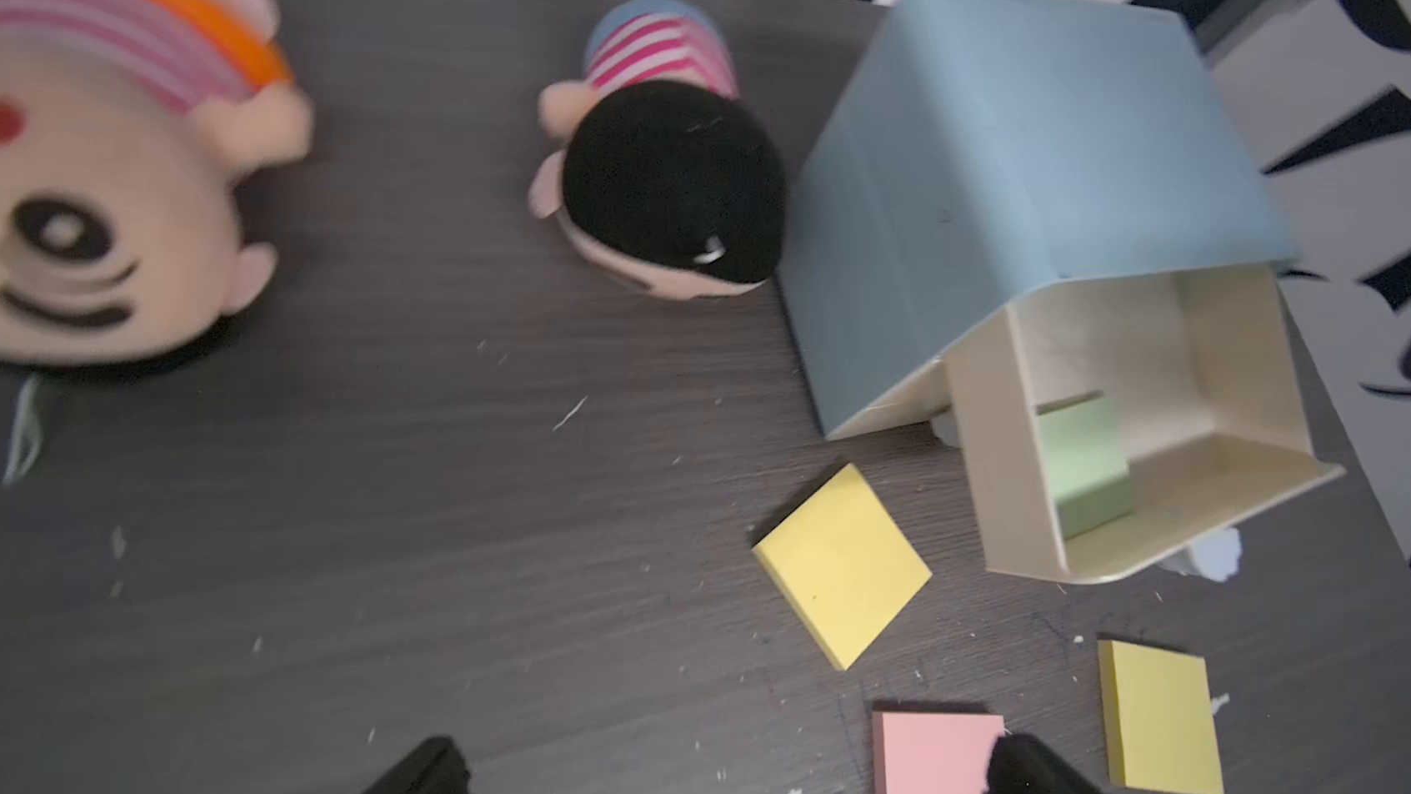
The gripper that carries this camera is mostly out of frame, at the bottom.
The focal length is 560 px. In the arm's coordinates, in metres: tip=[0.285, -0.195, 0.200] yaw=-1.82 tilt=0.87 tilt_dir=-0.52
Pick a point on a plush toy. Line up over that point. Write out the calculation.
Plush toy: at (662, 188)
Spot straight below the gripper: (596, 712)
Error right in the image ≈ 0.003 m
Error up in the image ≈ 0.203 m
Image right, in the arm's axes = (cos(yaw), sin(yaw)) = (cos(-1.82), sin(-1.82)) = (-0.247, -0.969)
Image up, in the arm's axes = (-sin(yaw), cos(yaw)) = (0.969, -0.247)
Move = error right × image right + error up × image up = 0.003 × (-0.247, -0.969) + 0.203 × (0.969, -0.247) = (0.196, -0.053) m
Goal = tip + move = (0.285, -0.195) + (0.196, -0.053) = (0.481, -0.248) m
Distance to move = √(0.196² + (-0.053)²) = 0.203 m
Lined up already (within 0.02 m)? 0.203 ≥ 0.02, so no
